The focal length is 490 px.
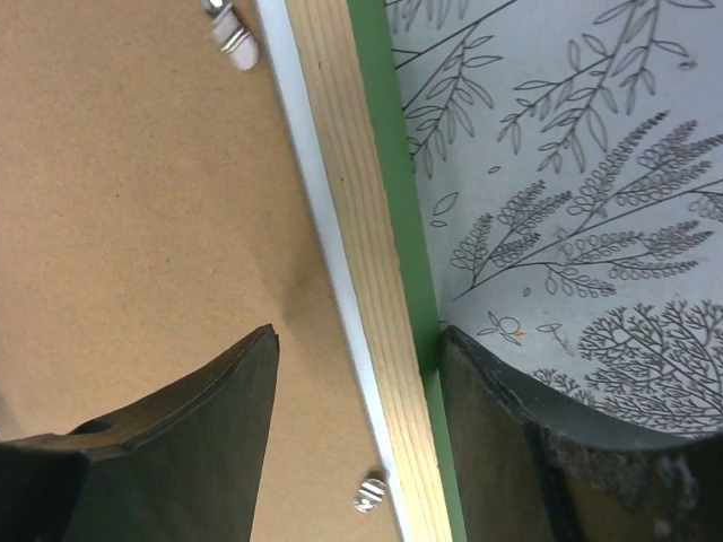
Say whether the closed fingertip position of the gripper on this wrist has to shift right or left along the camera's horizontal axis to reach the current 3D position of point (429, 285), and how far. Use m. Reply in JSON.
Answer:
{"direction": "right", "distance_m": 0.021}

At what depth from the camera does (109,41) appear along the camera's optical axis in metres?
0.144

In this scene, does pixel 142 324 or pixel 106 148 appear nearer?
pixel 106 148

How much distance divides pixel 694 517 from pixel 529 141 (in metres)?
0.093

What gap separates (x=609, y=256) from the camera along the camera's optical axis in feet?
0.391

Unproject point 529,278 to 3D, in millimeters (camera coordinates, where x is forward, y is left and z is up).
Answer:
(131, -45, -2)

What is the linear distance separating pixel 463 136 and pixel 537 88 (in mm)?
20

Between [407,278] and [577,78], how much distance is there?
2.40 inches

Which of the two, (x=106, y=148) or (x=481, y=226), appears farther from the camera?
(x=106, y=148)

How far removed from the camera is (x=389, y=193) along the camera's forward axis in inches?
4.76

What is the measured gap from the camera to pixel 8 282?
0.225 m

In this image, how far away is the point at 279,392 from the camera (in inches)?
7.11

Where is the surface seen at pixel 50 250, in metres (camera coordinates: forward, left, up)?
(0.199, 0.128, 0.009)

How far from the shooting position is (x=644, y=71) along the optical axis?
10.0 cm

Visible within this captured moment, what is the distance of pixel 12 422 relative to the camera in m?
0.300

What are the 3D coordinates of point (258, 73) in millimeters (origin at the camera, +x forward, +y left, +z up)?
(129, 27, 52)

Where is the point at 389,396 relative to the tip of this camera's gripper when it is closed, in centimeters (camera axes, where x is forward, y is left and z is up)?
(0.0, -1.0, -1.9)

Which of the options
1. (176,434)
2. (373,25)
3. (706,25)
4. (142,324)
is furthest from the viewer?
(142,324)

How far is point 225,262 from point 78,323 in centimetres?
10.0

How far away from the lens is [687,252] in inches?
4.37

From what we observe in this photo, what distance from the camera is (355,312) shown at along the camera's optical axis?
14.7cm

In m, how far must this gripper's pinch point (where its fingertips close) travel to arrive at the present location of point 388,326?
0.016

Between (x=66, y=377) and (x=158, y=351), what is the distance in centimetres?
8.0

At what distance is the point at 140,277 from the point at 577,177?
0.152 m

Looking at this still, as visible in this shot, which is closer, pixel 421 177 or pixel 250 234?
pixel 421 177

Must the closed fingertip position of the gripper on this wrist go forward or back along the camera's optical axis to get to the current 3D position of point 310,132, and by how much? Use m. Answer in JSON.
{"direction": "back", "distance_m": 0.022}

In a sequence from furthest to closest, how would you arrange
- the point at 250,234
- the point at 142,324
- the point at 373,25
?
1. the point at 142,324
2. the point at 250,234
3. the point at 373,25
